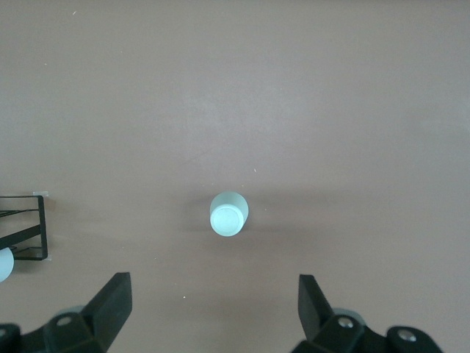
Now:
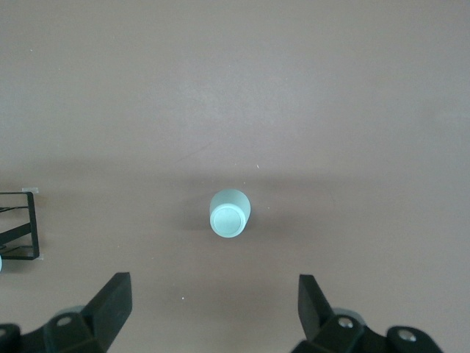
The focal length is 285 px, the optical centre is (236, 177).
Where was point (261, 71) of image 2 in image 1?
[257, 82]
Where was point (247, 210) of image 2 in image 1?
[245, 211]
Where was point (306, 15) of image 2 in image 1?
[298, 31]
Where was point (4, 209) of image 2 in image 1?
[15, 211]
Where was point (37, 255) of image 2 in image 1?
[46, 256]
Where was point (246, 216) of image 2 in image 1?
[244, 216]
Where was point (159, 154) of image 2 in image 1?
[163, 159]
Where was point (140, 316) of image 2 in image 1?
[143, 315]
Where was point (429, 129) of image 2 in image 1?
[415, 134]
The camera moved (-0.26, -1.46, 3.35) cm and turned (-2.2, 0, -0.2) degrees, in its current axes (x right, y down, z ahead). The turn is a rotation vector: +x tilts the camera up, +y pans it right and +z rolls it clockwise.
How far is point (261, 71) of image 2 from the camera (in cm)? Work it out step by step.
Same point in image 1: (257, 82)
Lens distortion: small
Corrected for the turn = (257, 82) rotated by (2.2, 0, 0.2) degrees = (258, 70)
Disparity in x = 258 − 261 = -3 px, too small to triangulate
Depth ≈ 49.5 cm
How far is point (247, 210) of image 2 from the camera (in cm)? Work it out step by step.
Same point in image 1: (245, 211)
Lens distortion: small
Corrected for the turn = (245, 211) rotated by (2.2, 0, 0.2) degrees = (245, 200)
Disparity in y = 200 − 210 = -10 px
Pixels from centre = 200 − 177 = 23 px
Depth = (focal length × move down − pixels from centre × move ahead) / disparity = (285 × (-1.46) − 23 × 3.35) / (-10) = (-416.1 − 77.05) / (-10) = -493.15 / (-10) = 49.3 cm
